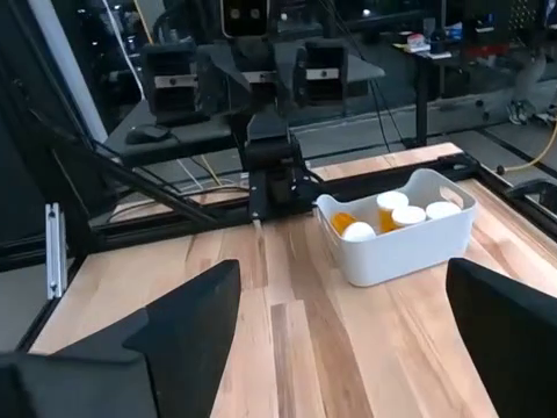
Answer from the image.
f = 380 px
> How far left or right should I steer the arm to line up with the round white cap @ [440, 209]? (in mm) No need to be exact.
157 millimeters right
> Give me the fingertip distance to the white bin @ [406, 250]. (in mm) No need to be exact.
roughly 384 millimeters
> What forward advance puts the fingertips level with the round white cap @ [440, 209]? (in mm) No need to be exact.
roughly 372 millimeters
